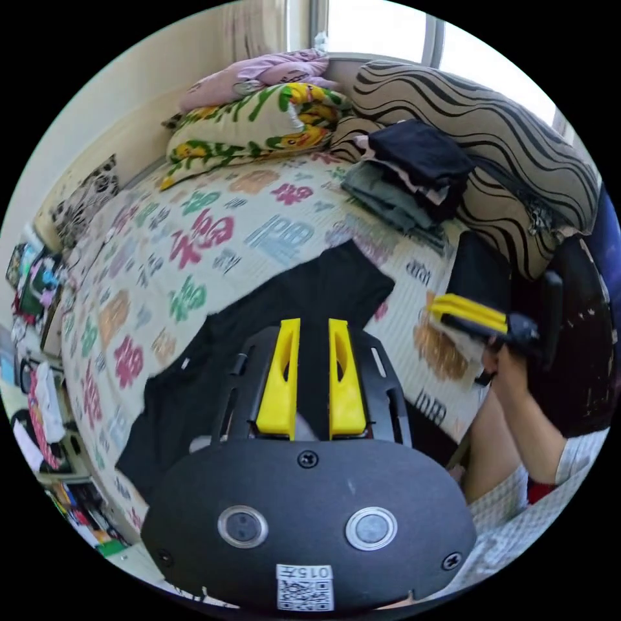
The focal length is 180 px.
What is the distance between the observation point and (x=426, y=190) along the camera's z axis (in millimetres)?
466

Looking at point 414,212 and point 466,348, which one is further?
point 414,212

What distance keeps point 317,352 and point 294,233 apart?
413 mm

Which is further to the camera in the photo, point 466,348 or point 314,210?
point 314,210

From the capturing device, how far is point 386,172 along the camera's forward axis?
52.9 cm

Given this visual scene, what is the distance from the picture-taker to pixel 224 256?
55.3cm

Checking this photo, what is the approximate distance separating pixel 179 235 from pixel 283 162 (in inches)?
27.43

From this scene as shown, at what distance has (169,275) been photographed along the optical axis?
0.535 m

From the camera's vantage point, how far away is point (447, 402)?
39.7cm

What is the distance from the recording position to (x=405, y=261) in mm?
552

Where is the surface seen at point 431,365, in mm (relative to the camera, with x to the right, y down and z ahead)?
(333, 134, 435)

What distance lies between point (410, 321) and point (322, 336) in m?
0.260

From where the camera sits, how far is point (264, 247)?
565 millimetres

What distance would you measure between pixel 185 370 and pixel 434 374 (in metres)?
0.691

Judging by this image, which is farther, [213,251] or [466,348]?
[213,251]

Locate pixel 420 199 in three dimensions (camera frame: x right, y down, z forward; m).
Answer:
(0.394, -0.433, 0.514)

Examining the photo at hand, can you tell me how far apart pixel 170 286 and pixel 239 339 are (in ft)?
1.175

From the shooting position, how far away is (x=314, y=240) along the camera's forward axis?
0.575 m

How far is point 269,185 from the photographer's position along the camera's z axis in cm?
70.9

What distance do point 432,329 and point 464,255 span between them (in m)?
0.263

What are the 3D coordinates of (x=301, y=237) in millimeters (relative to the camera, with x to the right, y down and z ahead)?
(-36, -273, 581)
